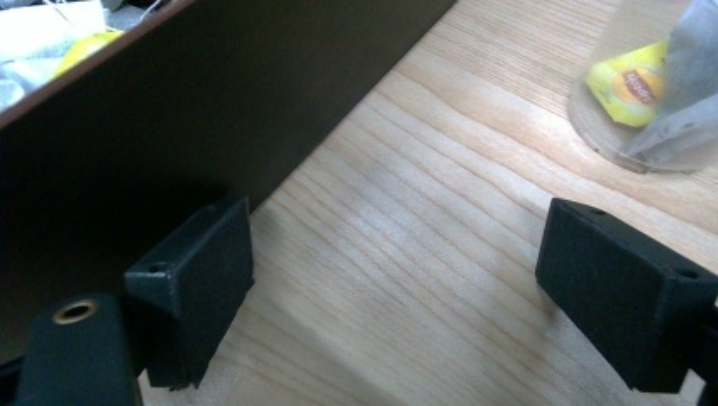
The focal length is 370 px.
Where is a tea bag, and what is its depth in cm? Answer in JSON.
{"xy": [676, 141], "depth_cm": 10.3}
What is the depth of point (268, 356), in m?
0.092
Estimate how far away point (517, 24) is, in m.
0.149
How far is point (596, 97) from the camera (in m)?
0.115
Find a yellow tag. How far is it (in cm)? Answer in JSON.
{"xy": [624, 80], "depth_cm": 10.3}
